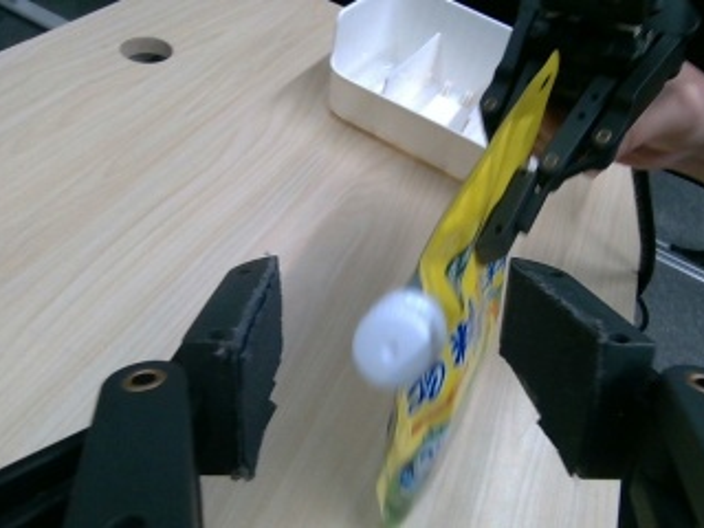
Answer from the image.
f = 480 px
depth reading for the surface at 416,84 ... 19.6 inches.
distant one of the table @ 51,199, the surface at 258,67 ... The surface at 258,67.
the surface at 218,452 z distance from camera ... 2.9 inches.
